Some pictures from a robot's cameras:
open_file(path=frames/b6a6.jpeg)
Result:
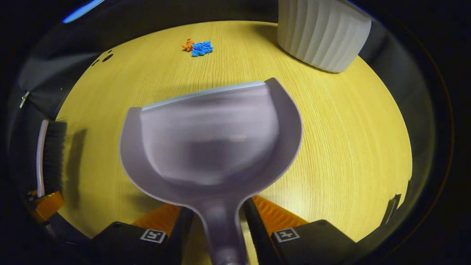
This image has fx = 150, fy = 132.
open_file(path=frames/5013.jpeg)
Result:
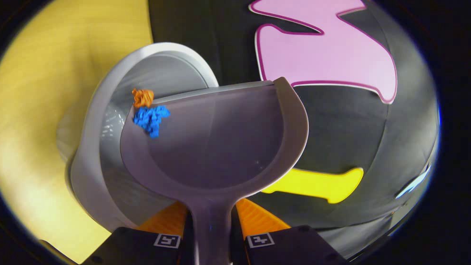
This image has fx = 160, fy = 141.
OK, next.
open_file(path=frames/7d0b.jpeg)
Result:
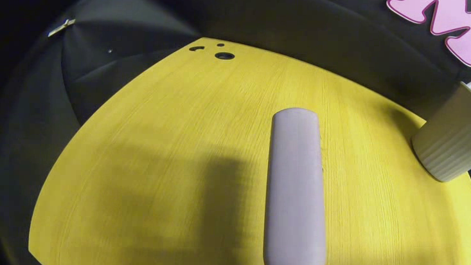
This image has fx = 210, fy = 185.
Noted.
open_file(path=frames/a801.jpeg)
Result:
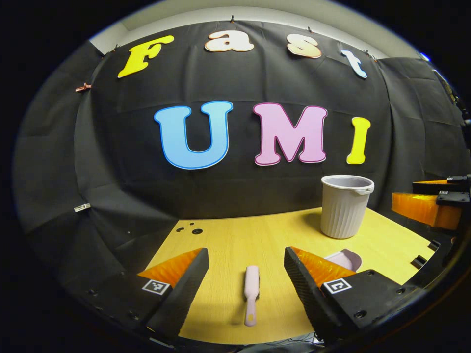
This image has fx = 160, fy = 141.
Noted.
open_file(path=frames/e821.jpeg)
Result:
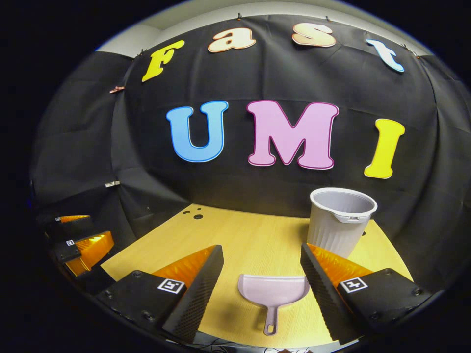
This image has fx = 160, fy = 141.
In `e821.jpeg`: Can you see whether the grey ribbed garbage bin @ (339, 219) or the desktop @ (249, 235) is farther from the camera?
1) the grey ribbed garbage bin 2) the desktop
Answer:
2) the desktop
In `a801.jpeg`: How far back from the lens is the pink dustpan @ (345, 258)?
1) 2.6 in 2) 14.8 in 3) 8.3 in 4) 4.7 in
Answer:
2) 14.8 in
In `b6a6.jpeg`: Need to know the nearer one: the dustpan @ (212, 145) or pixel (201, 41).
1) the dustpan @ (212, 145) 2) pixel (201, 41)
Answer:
1) the dustpan @ (212, 145)
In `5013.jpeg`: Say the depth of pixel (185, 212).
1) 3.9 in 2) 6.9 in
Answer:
1) 3.9 in
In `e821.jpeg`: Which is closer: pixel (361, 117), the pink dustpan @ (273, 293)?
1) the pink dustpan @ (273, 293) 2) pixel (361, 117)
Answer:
1) the pink dustpan @ (273, 293)
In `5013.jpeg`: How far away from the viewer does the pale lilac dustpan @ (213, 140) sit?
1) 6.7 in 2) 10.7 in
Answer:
1) 6.7 in
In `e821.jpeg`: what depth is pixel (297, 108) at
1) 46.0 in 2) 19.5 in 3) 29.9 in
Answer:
2) 19.5 in
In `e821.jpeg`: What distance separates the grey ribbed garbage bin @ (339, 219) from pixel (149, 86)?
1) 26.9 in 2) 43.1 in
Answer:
2) 43.1 in
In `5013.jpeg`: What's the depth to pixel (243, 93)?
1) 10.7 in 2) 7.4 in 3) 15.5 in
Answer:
2) 7.4 in
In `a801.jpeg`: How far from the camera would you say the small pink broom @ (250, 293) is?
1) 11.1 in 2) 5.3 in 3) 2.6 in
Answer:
1) 11.1 in
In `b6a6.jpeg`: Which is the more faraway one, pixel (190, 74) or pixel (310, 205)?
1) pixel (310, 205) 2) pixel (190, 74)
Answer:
2) pixel (190, 74)
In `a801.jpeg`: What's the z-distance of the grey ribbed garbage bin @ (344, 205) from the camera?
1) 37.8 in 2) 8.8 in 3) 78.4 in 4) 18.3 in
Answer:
4) 18.3 in
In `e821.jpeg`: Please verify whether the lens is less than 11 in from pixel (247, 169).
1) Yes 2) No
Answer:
2) No
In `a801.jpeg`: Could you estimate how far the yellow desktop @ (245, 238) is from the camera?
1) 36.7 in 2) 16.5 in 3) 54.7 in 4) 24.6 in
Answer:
4) 24.6 in
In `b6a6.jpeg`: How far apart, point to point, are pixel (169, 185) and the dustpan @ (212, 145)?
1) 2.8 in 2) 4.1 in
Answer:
1) 2.8 in
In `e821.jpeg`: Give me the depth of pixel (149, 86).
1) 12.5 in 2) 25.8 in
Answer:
2) 25.8 in
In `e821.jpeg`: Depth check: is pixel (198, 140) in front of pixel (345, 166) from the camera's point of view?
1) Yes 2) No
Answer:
2) No
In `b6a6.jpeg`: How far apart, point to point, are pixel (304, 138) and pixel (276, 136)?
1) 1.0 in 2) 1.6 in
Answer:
2) 1.6 in
